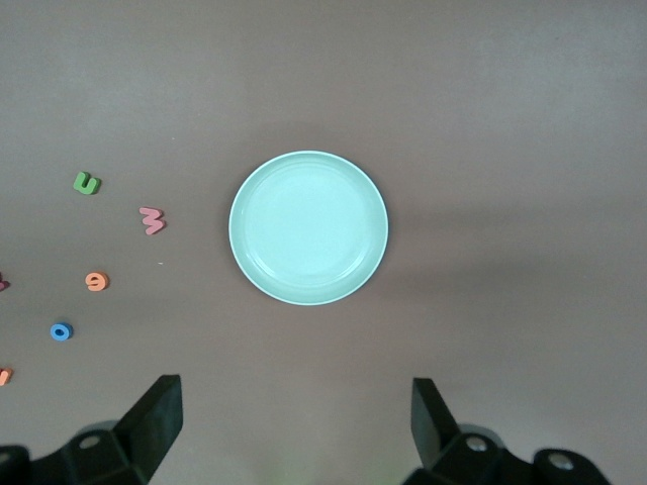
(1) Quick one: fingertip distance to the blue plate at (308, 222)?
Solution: 35.5 cm
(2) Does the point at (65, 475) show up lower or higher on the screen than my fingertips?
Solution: lower
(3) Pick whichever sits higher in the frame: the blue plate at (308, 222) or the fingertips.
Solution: the blue plate at (308, 222)
